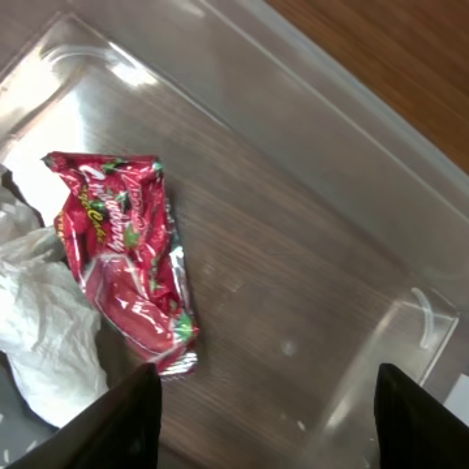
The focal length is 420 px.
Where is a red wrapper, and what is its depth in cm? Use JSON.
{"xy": [116, 227], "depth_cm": 20.6}
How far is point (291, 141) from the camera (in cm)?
21.9
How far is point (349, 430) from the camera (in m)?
0.251
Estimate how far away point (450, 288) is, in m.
0.251
